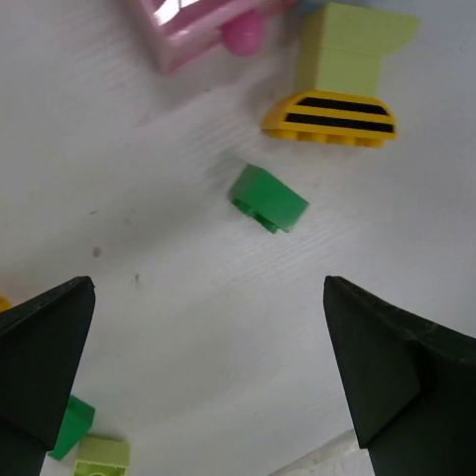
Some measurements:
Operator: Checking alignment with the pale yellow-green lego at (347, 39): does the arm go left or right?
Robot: Right.
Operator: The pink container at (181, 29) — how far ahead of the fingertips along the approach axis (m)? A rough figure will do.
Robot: ~0.05 m.
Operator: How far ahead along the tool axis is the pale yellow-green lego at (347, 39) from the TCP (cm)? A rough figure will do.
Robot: ~10 cm.
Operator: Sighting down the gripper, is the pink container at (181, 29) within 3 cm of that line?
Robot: No.
